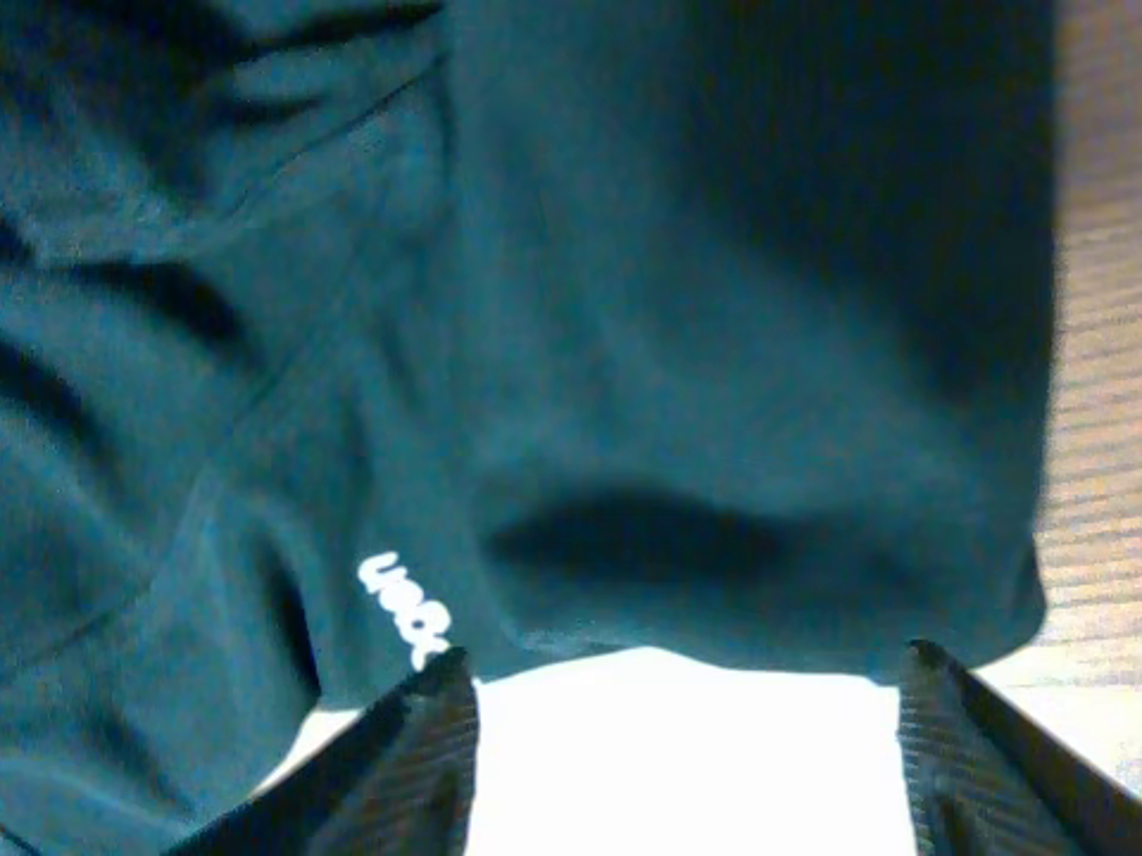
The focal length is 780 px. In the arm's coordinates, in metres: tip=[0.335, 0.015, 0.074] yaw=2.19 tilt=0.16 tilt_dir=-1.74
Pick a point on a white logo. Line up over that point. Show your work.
White logo: pixel (422, 619)
Where the gripper would land: (723, 483)
Gap right in the image ~ -0.072 m
Gap up in the image ~ -0.039 m
Image right, in the arm's axes = (cos(yaw), sin(yaw)) = (cos(2.19), sin(2.19)) = (-0.580, 0.814)
Image up, in the arm's axes = (-sin(yaw), cos(yaw)) = (-0.814, -0.580)
Move = gap right * image right + gap up * image up = -0.072 * (-0.580, 0.814) + (-0.039) * (-0.814, -0.580) = (0.074, -0.036) m
Goal = tip + move = (0.335, 0.015) + (0.074, -0.036) = (0.409, -0.021) m
Length of the move = sqrt(0.074**2 + (-0.036)**2) = 0.082 m
Lined up before the move (within 0.02 m)? 0.082 >= 0.02, so no
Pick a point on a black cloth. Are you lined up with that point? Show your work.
Black cloth: pixel (491, 317)
Where the gripper would land: (723, 483)
Gap right in the image ~ -0.048 m
Gap up in the image ~ 0.034 m
Image right, in the arm's axes = (cos(yaw), sin(yaw)) = (cos(2.19), sin(2.19)) = (-0.580, 0.814)
Image up, in the arm's axes = (-sin(yaw), cos(yaw)) = (-0.814, -0.580)
Move = gap right * image right + gap up * image up = -0.048 * (-0.580, 0.814) + 0.034 * (-0.814, -0.580) = (0.000, -0.059) m
Goal = tip + move = (0.335, 0.015) + (0.000, -0.059) = (0.335, -0.044) m
Length of the move = sqrt(0.000**2 + (-0.059)**2) = 0.059 m
Lined up (within 0.02 m)? 0.059 >= 0.02, so no
